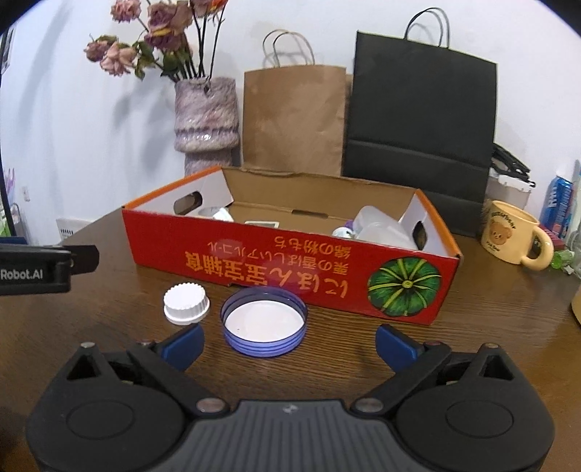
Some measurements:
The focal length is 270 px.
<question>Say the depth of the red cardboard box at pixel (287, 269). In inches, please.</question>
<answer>approximately 8.7 inches</answer>
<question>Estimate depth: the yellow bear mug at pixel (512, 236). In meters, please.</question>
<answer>approximately 0.310 meters</answer>
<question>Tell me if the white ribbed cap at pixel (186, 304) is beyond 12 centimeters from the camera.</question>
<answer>yes</answer>
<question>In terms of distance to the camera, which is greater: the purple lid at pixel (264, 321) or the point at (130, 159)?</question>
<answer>the point at (130, 159)</answer>
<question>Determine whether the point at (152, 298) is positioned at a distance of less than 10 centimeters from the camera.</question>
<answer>no</answer>
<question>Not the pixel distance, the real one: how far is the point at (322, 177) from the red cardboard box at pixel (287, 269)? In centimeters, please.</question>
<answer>approximately 22.8 centimeters</answer>
